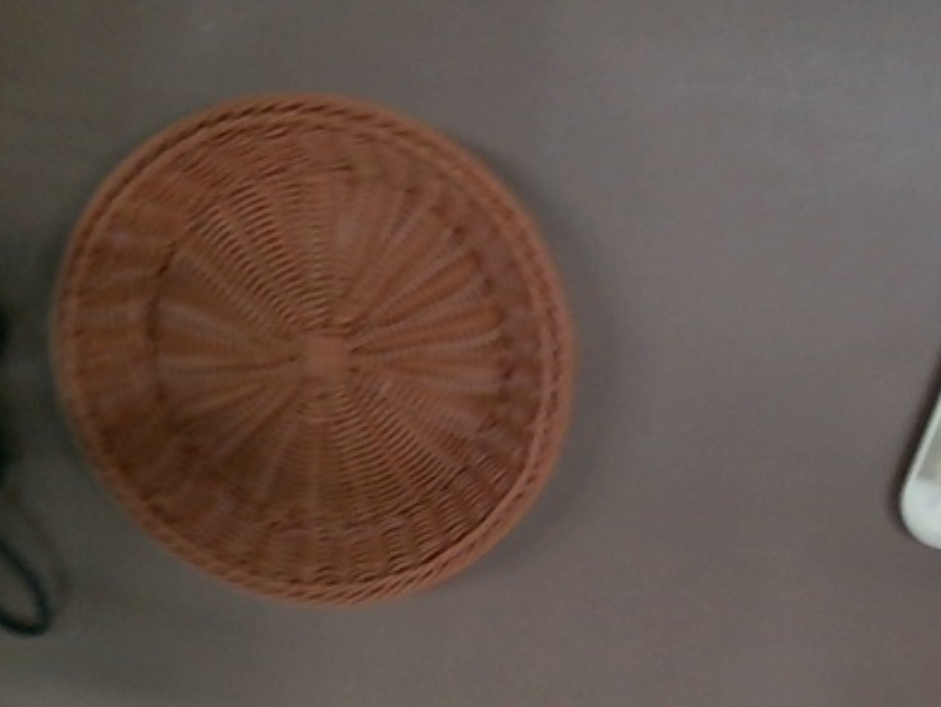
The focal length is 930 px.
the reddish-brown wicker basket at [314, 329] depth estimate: 553 millimetres
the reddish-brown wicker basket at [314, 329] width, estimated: 295 millimetres
